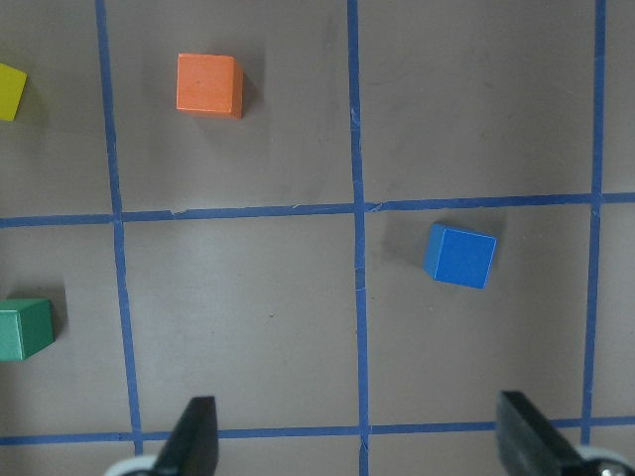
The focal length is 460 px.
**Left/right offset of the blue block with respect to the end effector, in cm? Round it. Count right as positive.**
+11

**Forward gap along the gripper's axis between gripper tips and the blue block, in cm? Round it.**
26

